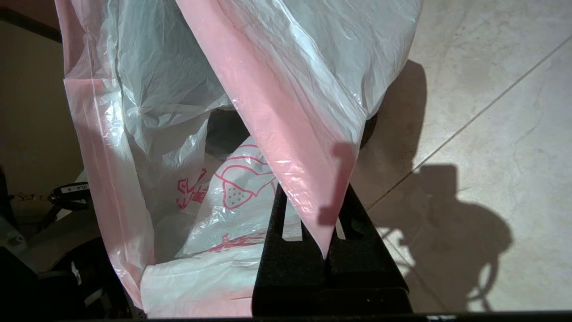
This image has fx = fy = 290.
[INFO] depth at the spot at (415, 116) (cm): 52.1
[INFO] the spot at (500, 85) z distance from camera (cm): 46.2
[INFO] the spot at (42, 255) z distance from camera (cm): 56.6
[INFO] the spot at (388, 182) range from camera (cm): 53.0
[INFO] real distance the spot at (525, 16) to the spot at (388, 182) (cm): 33.9
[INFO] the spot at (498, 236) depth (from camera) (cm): 44.8
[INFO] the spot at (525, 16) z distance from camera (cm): 45.6
